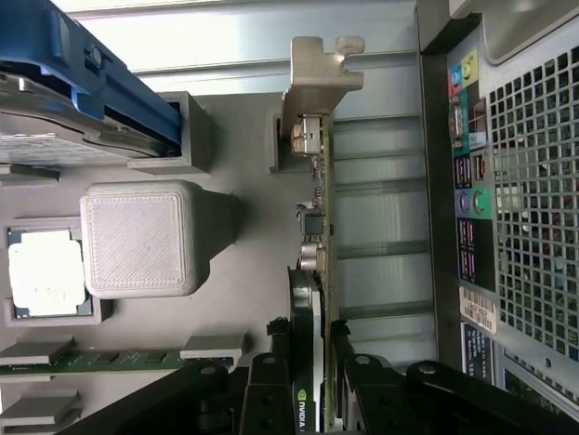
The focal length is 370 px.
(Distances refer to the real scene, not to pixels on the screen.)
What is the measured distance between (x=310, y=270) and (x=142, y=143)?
92mm

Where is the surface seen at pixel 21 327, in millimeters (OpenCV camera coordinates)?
(-170, 70, 228)

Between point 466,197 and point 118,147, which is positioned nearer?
point 118,147

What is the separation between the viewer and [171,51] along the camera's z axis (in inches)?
9.04

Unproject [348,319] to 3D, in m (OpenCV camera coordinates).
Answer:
(0.039, 0.066, 0.237)

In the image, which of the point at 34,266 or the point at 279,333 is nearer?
the point at 279,333

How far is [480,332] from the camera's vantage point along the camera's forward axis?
21.9 cm

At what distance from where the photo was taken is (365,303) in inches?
9.32

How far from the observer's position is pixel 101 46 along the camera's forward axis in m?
0.11

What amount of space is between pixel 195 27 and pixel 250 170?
96 millimetres

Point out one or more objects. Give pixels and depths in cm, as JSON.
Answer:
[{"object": "tray", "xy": [244, 301], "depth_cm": 23.1}, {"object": "grey block", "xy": [141, 237], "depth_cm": 8.7}, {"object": "processor chip", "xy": [46, 272], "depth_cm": 21.1}, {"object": "hard drive", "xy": [48, 135], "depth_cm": 12.1}, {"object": "gpu", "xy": [315, 227], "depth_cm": 15.1}, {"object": "memory stick", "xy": [96, 360], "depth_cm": 21.4}]

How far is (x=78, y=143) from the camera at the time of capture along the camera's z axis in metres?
0.14

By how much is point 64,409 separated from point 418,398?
22.0cm

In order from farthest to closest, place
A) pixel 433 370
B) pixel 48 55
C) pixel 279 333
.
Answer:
pixel 279 333
pixel 433 370
pixel 48 55

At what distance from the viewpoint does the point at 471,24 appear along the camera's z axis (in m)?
0.18

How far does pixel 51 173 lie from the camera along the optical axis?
21.7cm

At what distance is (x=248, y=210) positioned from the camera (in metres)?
0.23

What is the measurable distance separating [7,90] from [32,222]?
160 mm
